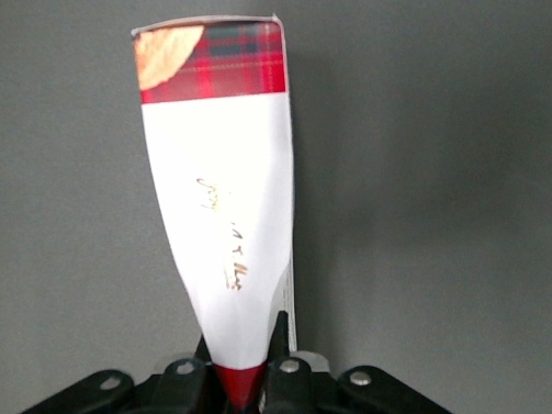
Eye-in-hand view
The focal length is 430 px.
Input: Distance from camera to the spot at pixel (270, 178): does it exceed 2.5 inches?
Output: yes
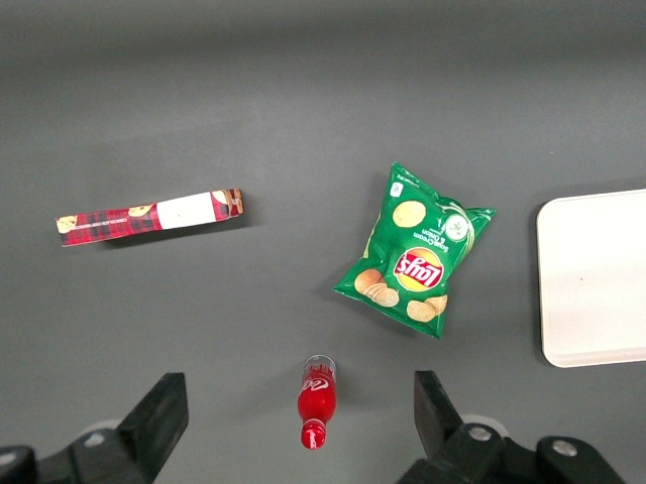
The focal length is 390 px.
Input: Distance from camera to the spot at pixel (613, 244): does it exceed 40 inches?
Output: no
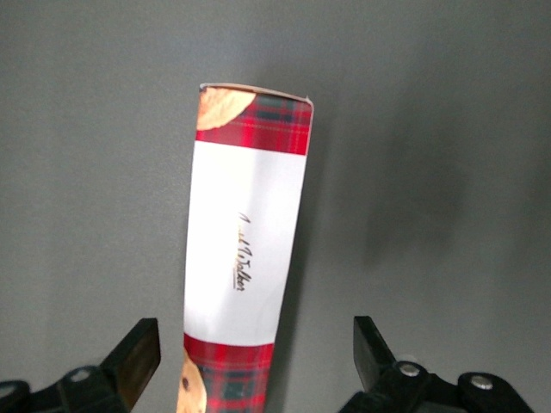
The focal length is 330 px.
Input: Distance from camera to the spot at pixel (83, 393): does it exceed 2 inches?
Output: yes
